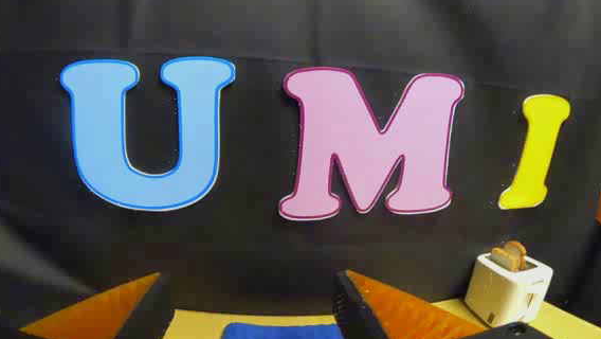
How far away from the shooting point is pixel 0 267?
1.783 feet

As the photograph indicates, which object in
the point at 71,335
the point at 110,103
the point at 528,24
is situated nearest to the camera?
the point at 71,335

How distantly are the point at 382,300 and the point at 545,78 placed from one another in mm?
794

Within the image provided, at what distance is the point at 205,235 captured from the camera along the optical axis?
60.9 cm

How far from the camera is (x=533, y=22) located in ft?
1.94

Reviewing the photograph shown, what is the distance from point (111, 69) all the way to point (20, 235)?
48.1cm

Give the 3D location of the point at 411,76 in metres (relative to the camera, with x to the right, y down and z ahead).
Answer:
(0.208, -0.185, 0.589)

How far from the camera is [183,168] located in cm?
56.0

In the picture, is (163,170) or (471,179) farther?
(471,179)

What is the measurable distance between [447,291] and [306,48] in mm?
715

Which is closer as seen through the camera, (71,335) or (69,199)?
(71,335)

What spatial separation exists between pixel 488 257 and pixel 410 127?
1.430ft

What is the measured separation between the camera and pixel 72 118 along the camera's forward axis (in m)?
0.51

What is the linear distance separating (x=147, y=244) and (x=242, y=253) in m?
0.18

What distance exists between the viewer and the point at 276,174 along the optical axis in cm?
59.5

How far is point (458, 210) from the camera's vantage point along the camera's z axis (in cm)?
68.1

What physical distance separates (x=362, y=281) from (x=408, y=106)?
0.51m

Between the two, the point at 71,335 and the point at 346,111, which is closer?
the point at 71,335

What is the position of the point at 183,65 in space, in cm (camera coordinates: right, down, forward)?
(-19.3, -19.5, 52.3)

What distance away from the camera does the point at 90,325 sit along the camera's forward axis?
95mm

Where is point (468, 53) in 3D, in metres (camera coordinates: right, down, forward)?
(0.347, -0.246, 0.595)

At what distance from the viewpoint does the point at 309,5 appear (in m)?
0.54

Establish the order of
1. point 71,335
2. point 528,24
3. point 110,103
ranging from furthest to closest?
point 528,24 → point 110,103 → point 71,335
